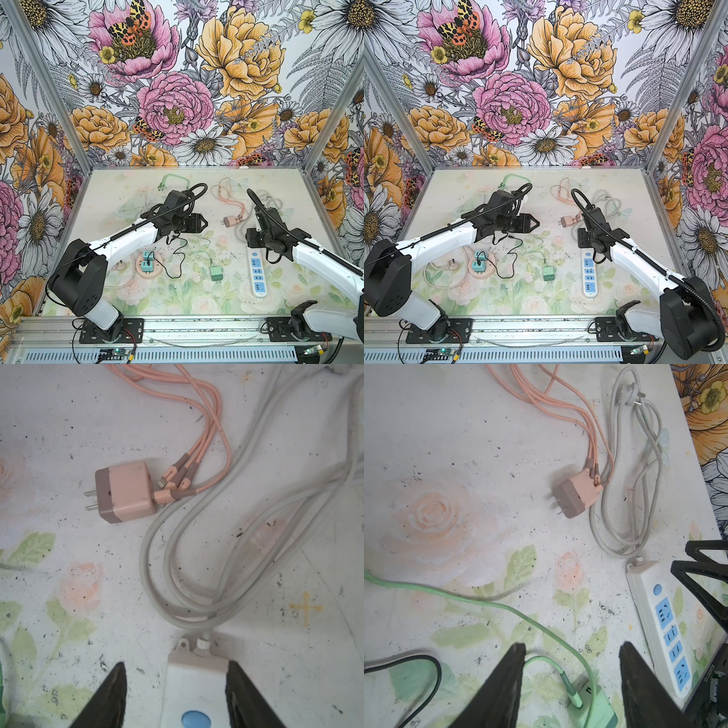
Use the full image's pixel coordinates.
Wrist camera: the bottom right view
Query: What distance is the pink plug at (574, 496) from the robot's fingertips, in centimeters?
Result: ~17.8 cm
